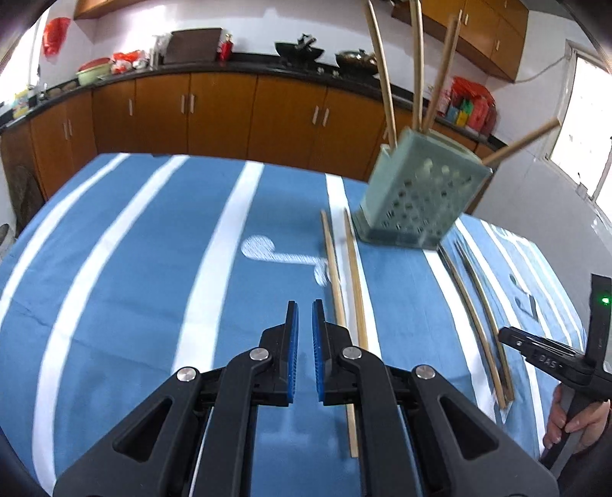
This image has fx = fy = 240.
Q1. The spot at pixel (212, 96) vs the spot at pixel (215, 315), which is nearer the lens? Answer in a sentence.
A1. The spot at pixel (215, 315) sits closer.

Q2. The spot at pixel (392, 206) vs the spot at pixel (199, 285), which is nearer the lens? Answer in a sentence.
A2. The spot at pixel (199, 285) sits closer.

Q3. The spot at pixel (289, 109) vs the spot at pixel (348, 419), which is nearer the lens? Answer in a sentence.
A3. The spot at pixel (348, 419) sits closer.

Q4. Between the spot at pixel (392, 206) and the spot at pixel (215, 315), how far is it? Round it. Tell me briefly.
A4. Roughly 20 cm in a straight line.

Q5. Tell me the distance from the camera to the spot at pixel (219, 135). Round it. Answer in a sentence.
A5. The camera is 119 cm from the spot at pixel (219, 135).

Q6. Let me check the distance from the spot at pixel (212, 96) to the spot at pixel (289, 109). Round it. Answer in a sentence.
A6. My estimate is 44 cm.

